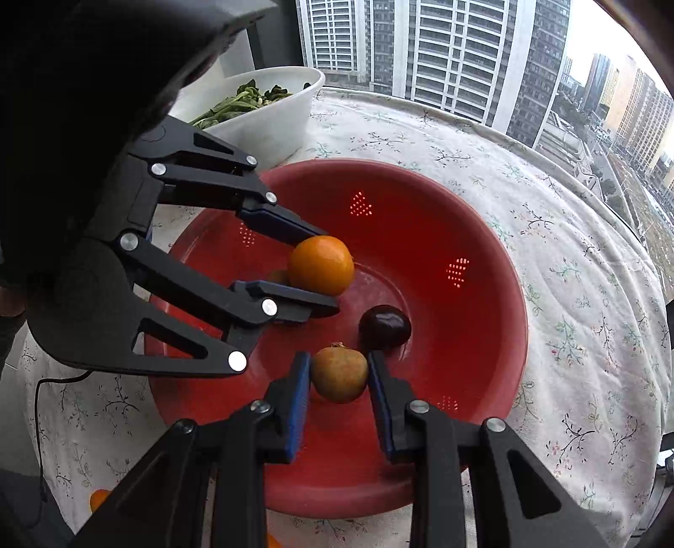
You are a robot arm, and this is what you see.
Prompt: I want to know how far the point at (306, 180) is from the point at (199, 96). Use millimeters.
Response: That's roughly 296 mm.

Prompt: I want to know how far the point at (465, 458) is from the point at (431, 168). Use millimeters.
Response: That's roughly 272 mm.

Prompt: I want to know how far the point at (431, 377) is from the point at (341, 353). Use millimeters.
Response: That's roughly 53 mm.

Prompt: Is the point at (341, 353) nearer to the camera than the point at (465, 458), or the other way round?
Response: the point at (465, 458)

